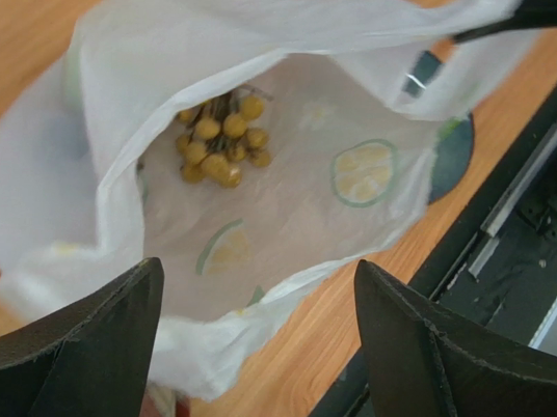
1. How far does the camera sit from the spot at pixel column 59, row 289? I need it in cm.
29.1
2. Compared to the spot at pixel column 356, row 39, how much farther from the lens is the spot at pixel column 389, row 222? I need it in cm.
10.6
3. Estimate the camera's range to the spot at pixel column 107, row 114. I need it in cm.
32.3
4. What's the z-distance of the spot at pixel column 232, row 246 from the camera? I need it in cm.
45.9
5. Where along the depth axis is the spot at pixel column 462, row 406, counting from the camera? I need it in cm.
7.2
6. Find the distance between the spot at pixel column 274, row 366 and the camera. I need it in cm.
44.6
